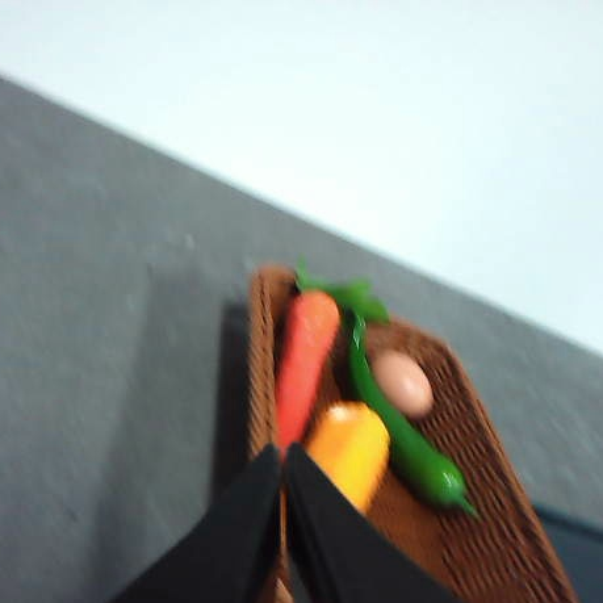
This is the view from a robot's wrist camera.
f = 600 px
For a viewer looking at a mirror reflection of this photo, which item sits on the right-hand side, the carrot or the small pinkish egg @ (403, 382)?
=> the carrot
Would a sideways shift to the camera's right take the gripper toward or away from the small pinkish egg @ (403, 382)?
=> toward
